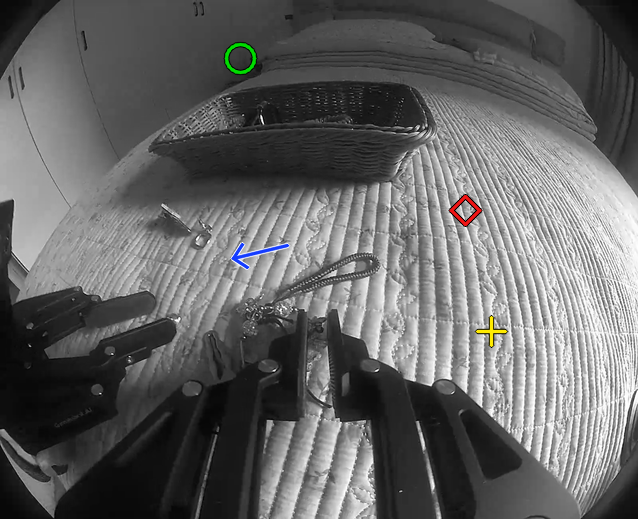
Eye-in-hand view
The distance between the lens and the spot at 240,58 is 140.6cm.
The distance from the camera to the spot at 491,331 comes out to 11.9cm.
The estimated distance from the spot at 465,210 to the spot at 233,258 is 19.7cm.
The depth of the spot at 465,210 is 18.6cm.
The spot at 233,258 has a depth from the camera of 17.1cm.
